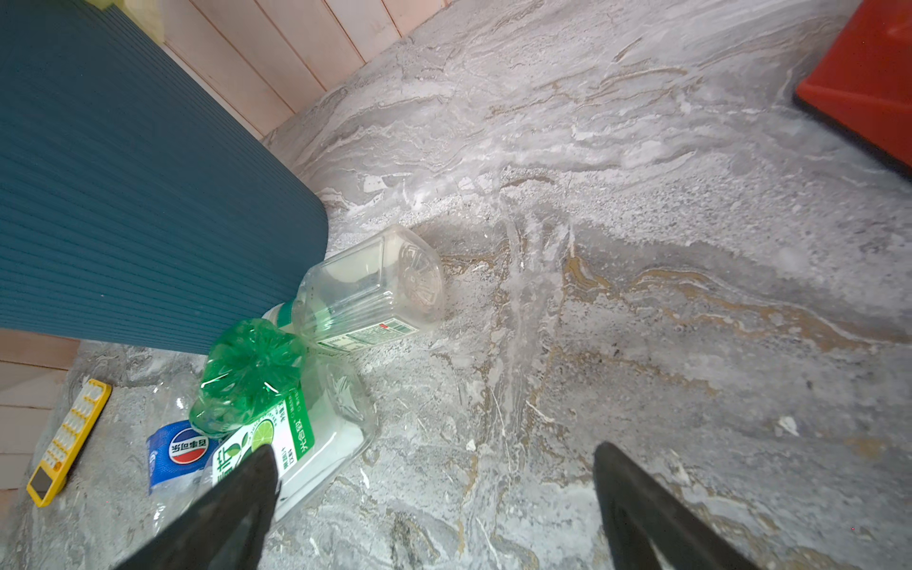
> Robot, how far forward along the gripper's axis is the Pepsi-labelled bottle @ (182,454) from your fingertips?
112 millimetres
> Robot, how far forward along the gripper's axis is the lime-labelled bottle @ (296,433) from your fingertips?
79 millimetres
> Robot, how far forward along the gripper's axis is the green bottle @ (252,380) from your fingertips?
82 millimetres
> For alignment with the lime-labelled bottle @ (296,433), is a rightward move of the end effector required?
no
